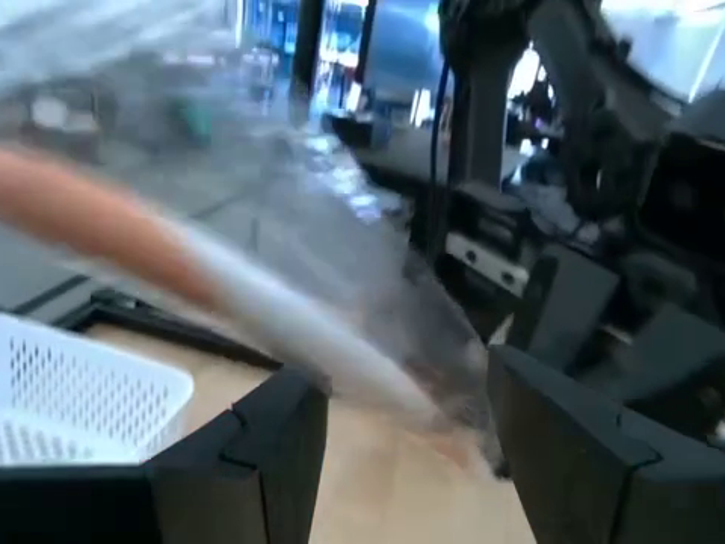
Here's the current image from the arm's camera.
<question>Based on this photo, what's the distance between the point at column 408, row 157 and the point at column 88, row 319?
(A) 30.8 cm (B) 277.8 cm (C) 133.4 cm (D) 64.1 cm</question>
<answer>D</answer>
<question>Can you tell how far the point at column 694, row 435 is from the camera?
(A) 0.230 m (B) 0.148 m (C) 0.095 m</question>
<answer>B</answer>
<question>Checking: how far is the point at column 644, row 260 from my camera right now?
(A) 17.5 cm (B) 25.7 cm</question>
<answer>A</answer>
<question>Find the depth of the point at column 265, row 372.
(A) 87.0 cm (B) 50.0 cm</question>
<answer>B</answer>
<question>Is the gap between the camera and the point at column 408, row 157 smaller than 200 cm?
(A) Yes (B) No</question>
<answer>A</answer>
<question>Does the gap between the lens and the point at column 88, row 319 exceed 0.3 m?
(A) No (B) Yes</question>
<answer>B</answer>
